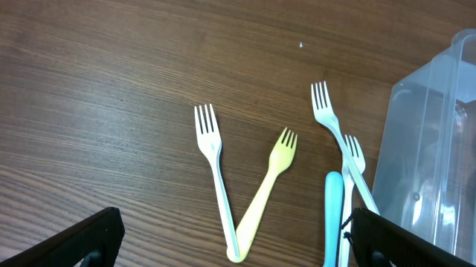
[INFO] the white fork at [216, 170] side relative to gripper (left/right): left
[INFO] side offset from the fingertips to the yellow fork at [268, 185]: right 0.034 m
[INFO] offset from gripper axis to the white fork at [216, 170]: left 0.024 m, down 0.079 m
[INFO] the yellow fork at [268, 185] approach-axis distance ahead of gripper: 0.147 m
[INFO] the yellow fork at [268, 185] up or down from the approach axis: down
